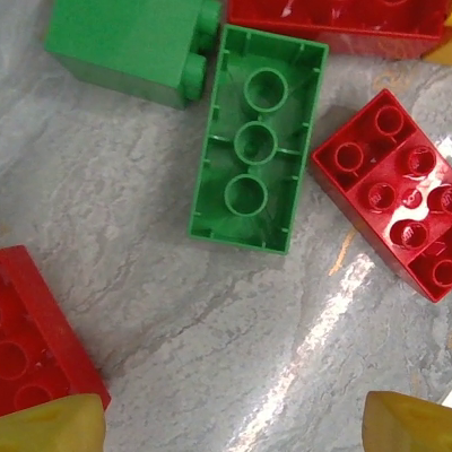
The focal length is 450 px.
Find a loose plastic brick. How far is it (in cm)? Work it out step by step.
Position in the image: (255, 138)
Opposite edges: (234, 245), (276, 34)
Size in pixels = √((276 − 234)² + (245 − 34)²) = 215 px
True size ≈ 6.6 cm
Distance = focal length × true size / size in pixels = 450 × 6.6 / 215 = 13.8 cm
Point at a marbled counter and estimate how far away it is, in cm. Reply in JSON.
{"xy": [5, 150], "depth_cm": 15.3}
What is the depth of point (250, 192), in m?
0.145
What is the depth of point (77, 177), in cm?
15.5
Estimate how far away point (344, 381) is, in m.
0.166
